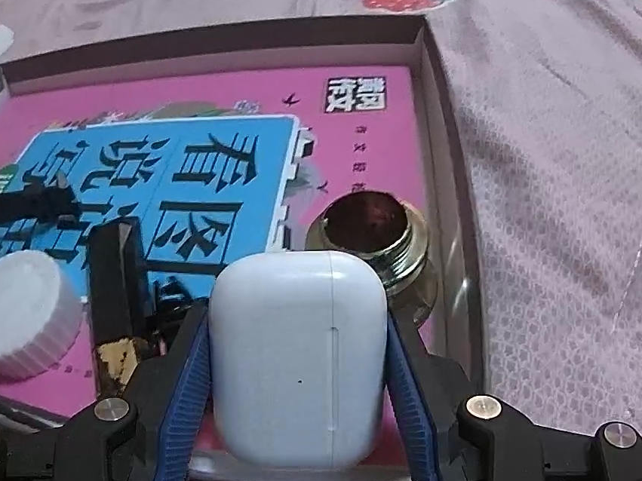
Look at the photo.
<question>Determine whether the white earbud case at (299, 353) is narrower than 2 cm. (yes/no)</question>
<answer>no</answer>
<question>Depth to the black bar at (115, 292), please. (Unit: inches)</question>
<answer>5.5 in</answer>
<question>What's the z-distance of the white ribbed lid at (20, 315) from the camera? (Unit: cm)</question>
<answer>14.1 cm</answer>
